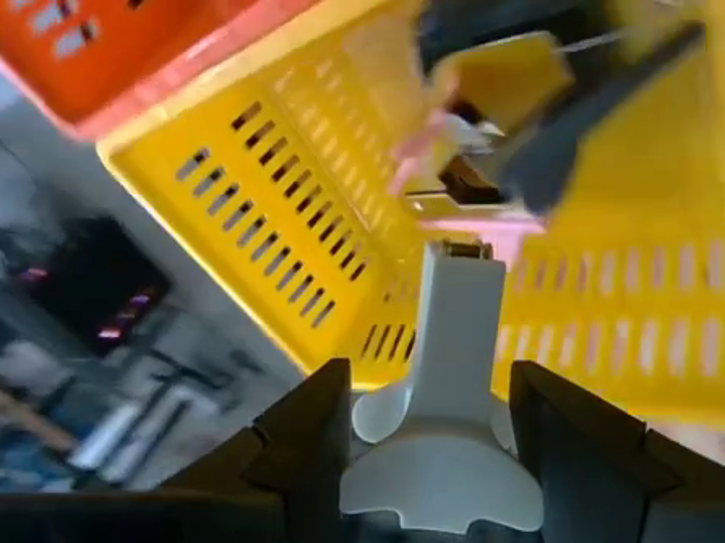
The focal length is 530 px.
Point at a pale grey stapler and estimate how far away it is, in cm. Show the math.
Position in the image: (446, 404)
Endpoints: (441, 243), (441, 530)
Apparent span = 530 - 243 = 287 px
Actual span ≈ 4.9 cm
Distance from the camera = focal length × actual span / apparent span = 530 × 4.9 / 287 = 9.0 cm
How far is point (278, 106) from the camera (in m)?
0.168
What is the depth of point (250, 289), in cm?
17.1
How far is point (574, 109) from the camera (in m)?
0.107
